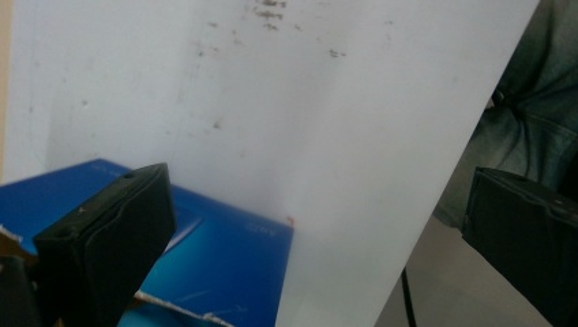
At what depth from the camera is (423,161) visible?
1.032ft

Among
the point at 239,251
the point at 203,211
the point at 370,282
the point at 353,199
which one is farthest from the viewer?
the point at 370,282

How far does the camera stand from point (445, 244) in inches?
39.97

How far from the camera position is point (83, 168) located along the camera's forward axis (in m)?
0.310

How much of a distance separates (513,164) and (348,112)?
10.67 inches

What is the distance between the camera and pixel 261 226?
32.3cm

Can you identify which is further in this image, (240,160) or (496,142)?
(496,142)

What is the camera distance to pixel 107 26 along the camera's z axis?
309 mm

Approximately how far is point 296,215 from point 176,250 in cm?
14.5

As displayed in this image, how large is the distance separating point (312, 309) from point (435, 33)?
34.3 cm

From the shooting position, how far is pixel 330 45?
0.966 feet

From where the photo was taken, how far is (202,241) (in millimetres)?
262

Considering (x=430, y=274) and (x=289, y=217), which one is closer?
(x=289, y=217)

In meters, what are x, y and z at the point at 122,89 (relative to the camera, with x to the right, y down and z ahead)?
(-0.185, -0.083, 0.325)

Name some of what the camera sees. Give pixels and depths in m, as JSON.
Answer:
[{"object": "box", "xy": [225, 266], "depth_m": 0.244}]

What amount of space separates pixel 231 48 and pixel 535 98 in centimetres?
42.5

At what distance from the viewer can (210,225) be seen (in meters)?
0.292

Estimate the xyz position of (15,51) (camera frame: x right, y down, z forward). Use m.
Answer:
(-0.302, -0.125, 0.325)
